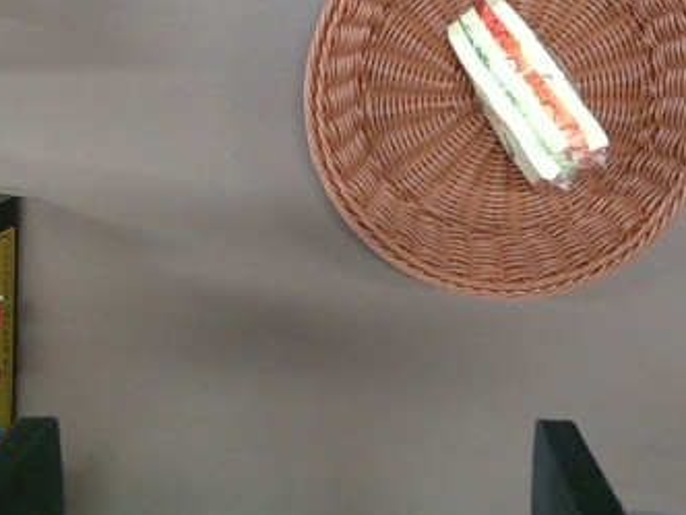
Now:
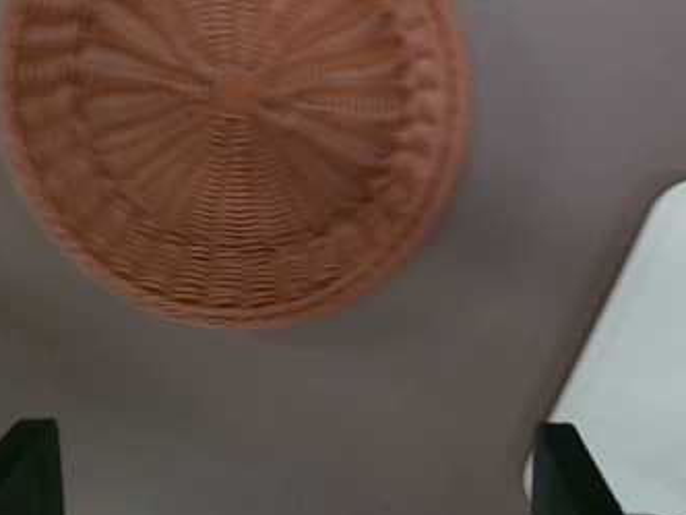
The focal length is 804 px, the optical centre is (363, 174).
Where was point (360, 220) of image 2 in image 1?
[640, 169]
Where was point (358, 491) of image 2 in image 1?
out of view
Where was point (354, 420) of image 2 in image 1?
[669, 349]
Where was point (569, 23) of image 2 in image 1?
out of view
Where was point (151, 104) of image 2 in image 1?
[432, 127]
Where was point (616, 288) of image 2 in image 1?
out of view
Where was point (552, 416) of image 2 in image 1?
out of view
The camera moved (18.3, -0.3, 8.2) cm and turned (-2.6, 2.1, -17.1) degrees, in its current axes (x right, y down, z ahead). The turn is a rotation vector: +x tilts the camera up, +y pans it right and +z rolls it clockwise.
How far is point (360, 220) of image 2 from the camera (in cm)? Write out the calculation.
Match in image 1: (640, 169)
Lens distortion: small
With the camera's turn undone = (640, 169) rotated by (2.6, -2.1, 17.1) degrees = (602, 210)
Parallax in x = 602 - 360 = 242 px
Pixels from centre = 602 - 363 = 239 px
Depth = (focal length × move right - pixels from centre × move ahead) / parallax = (804 × 18.3 - 239 × 8.2) / 242 = (14713.2 - 1959.8) / 242 = 12753.4 / 242 = 52.7 cm
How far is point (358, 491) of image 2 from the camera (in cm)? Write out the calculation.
Match in image 1: out of view, so can't triangulate
Estimated depth ≈ 59.3 cm
